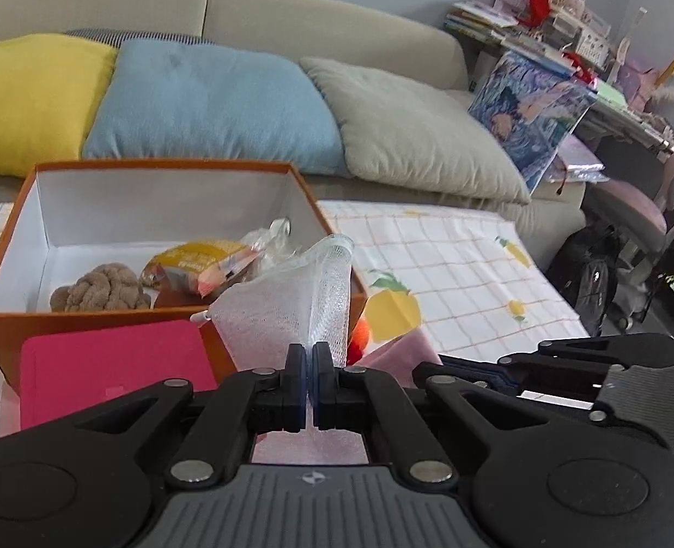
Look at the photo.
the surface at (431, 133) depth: 0.70 m
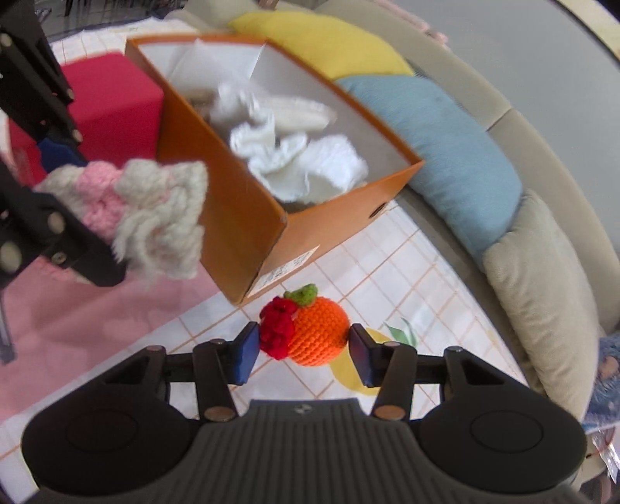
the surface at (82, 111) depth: 0.12 m
